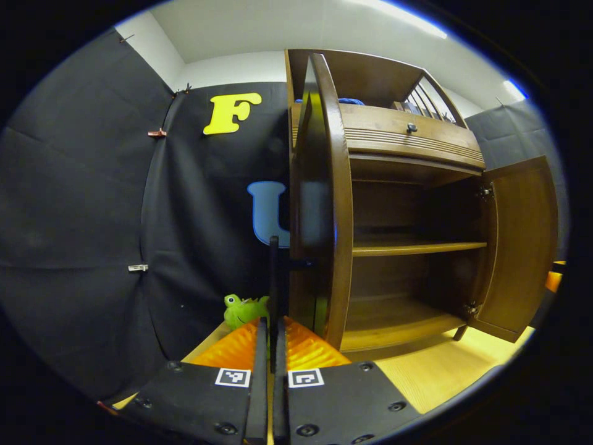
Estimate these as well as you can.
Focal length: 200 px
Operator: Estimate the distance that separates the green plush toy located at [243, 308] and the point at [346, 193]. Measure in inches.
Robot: About 18.9 in
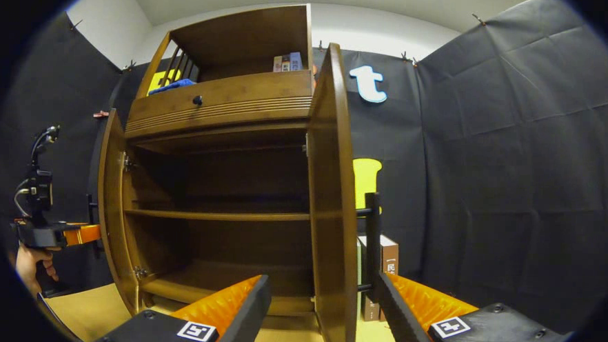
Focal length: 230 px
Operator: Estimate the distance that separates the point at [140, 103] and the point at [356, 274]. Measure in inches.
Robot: About 29.5 in
